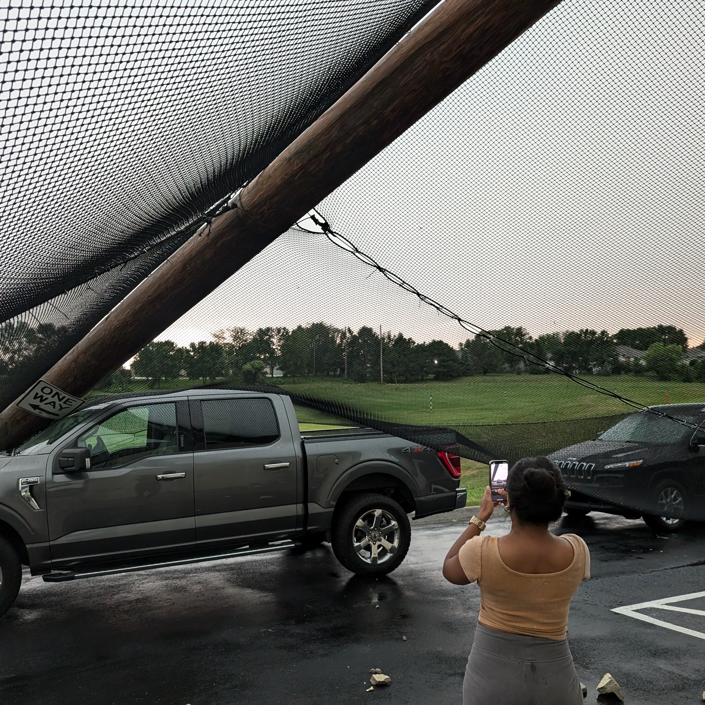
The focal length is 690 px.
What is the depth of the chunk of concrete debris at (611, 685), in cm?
416.8
